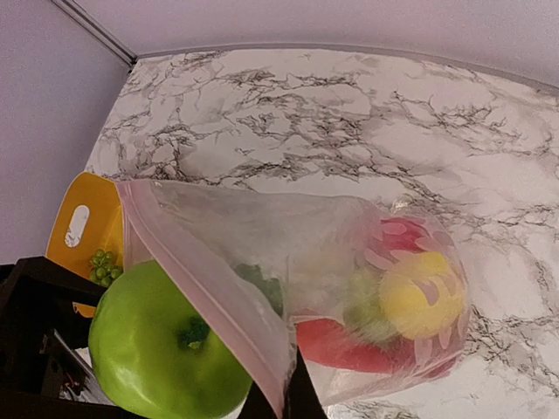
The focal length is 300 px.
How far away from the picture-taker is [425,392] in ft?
0.919

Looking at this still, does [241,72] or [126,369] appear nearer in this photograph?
[126,369]

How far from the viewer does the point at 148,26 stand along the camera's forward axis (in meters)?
0.577

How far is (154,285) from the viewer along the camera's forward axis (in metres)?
0.098

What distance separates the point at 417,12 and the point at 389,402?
523 mm

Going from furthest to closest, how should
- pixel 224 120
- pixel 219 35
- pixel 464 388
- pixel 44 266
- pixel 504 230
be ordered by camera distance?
pixel 219 35, pixel 224 120, pixel 504 230, pixel 464 388, pixel 44 266

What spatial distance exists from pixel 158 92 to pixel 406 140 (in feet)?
1.683

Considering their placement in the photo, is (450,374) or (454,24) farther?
(454,24)

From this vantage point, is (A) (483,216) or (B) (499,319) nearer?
(B) (499,319)

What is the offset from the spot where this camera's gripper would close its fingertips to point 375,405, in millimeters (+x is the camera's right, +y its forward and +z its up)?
(124, 204, -190)

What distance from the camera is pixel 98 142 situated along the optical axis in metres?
0.641

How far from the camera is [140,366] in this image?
0.084 m

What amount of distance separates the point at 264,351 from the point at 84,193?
0.514m

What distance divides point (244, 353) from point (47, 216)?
0.803 meters

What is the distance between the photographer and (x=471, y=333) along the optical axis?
28.1cm

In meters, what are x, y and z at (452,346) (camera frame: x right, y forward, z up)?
(0.194, 0.262, -0.151)

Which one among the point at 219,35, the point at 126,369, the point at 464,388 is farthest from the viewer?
the point at 219,35

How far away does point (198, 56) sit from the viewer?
581 mm

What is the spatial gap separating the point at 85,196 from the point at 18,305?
0.415 m

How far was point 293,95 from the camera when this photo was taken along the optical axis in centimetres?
46.0

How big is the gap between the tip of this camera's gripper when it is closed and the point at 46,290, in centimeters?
13.1

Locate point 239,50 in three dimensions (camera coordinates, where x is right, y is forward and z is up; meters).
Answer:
(-0.064, 0.538, 0.309)

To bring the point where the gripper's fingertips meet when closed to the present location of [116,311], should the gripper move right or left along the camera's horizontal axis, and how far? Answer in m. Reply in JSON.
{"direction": "left", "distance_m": 0.056}

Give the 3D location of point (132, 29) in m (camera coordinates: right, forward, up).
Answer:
(-0.346, 0.601, 0.439)

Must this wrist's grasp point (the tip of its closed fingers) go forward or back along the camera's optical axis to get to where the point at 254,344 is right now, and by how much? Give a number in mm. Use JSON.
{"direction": "back", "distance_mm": 17}

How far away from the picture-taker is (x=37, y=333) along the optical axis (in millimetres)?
131

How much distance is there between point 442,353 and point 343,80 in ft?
1.310
